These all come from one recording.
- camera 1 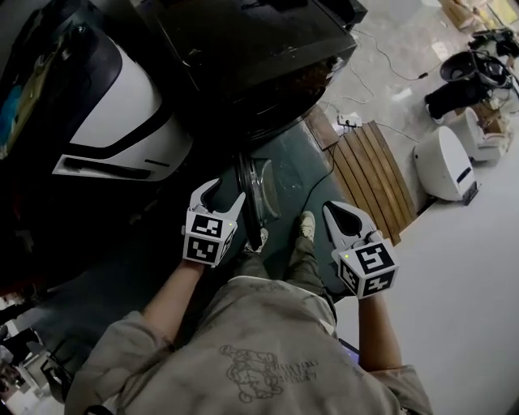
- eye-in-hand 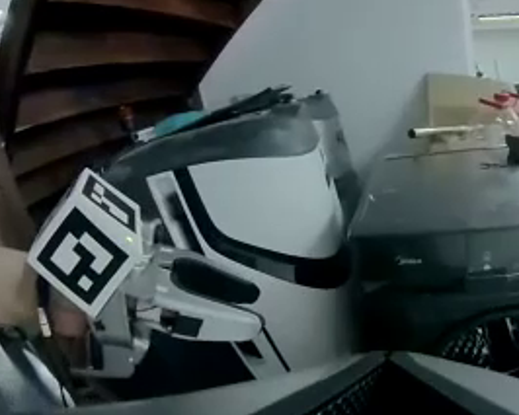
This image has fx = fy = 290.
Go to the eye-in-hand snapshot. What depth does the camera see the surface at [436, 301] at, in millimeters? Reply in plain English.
Roughly 444 mm from the viewpoint.
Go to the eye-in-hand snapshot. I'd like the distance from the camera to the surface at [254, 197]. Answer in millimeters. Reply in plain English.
Roughly 692 mm.
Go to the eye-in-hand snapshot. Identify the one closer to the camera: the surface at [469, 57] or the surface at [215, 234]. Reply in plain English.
The surface at [215, 234] is nearer the lens.
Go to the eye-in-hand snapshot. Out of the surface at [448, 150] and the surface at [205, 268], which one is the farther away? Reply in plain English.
The surface at [448, 150] is deeper.
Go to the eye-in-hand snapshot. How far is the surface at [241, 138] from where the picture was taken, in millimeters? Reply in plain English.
About 697 mm from the camera.
